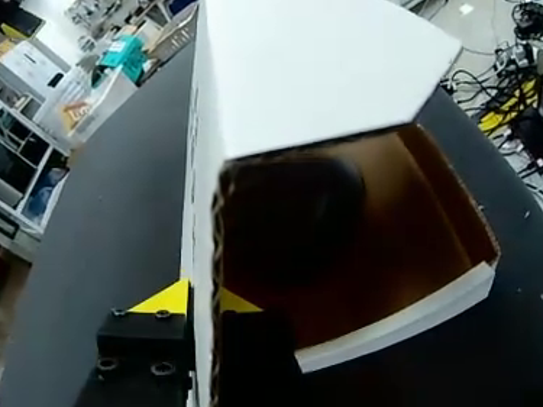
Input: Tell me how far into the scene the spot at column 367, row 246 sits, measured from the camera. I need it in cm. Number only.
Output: 14.7
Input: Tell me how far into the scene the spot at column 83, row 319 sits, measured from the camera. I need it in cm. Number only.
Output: 25.6
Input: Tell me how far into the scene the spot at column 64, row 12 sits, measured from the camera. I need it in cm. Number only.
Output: 339.2
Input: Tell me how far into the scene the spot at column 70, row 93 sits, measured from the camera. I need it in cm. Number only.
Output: 148.9
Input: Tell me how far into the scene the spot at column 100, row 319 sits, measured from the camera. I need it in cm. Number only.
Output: 24.1
